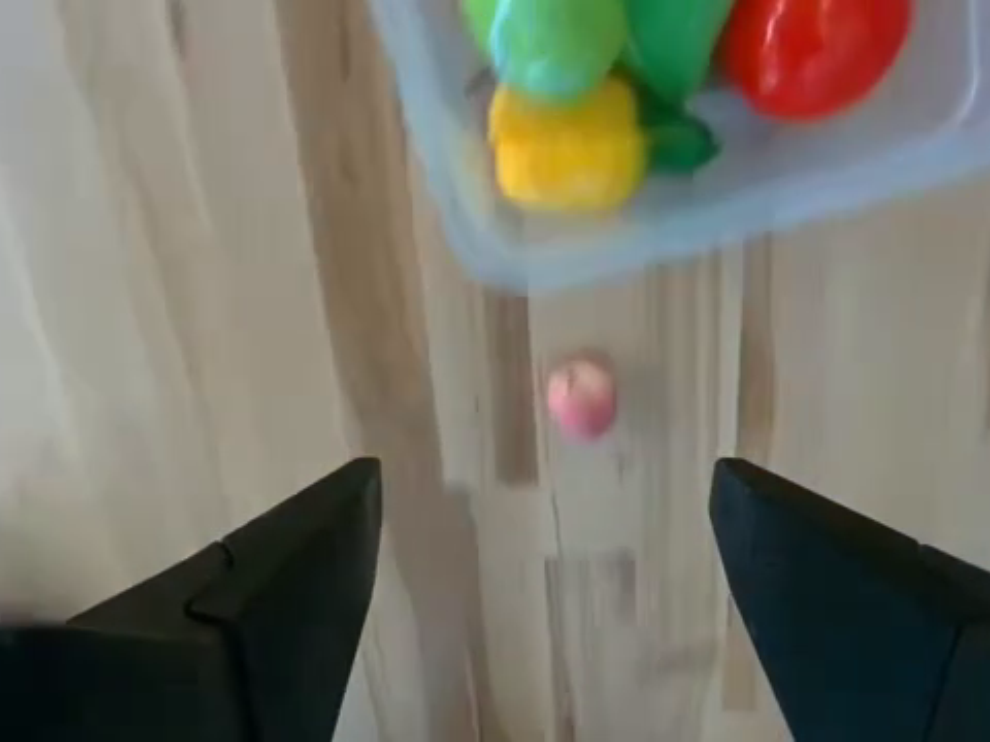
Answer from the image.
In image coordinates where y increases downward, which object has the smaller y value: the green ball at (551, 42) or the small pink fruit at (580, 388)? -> The green ball
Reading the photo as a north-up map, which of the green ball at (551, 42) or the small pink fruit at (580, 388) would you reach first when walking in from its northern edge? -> The green ball
